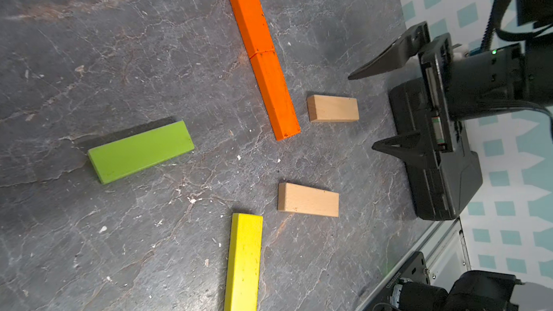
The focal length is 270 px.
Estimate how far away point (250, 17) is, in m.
0.283
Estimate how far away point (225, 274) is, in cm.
25.4
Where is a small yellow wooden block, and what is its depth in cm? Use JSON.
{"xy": [242, 291], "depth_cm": 24.7}
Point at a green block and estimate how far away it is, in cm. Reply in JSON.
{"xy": [130, 155], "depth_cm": 20.2}
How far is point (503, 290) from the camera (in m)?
0.308
